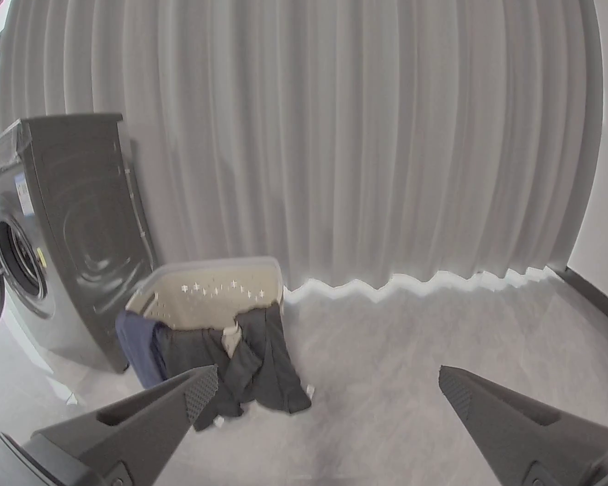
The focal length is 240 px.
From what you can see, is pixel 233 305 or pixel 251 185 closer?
pixel 233 305

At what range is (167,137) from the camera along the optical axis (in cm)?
90.1

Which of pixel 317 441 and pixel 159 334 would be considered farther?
pixel 317 441

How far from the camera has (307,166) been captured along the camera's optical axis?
0.891m

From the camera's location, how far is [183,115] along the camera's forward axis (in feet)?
2.669

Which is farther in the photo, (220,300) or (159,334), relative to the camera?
(220,300)

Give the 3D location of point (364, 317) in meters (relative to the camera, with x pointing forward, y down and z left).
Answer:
(0.933, 0.305, -0.247)

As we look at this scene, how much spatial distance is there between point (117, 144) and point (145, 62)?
0.388m

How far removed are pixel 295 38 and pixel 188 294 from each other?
0.924m

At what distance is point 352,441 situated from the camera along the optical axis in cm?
49.1

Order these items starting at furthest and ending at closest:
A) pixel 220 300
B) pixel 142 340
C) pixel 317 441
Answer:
pixel 220 300 > pixel 317 441 > pixel 142 340

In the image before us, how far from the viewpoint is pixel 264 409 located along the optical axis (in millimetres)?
595

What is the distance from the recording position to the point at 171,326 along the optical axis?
666 millimetres

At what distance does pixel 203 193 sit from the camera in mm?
973

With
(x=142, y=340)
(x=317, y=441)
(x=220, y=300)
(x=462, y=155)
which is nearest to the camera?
(x=142, y=340)

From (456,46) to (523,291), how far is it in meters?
1.195

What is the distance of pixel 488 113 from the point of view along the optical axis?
742 millimetres

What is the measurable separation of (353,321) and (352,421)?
16.39 inches

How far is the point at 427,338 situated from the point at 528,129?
39.21 inches

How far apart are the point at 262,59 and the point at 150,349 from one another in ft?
3.181

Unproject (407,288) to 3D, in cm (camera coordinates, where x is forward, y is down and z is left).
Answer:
(109.1, 22.1, -50.0)

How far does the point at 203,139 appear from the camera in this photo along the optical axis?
89.7 centimetres

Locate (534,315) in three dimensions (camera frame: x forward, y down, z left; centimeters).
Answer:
(78.3, 33.1, -105.2)
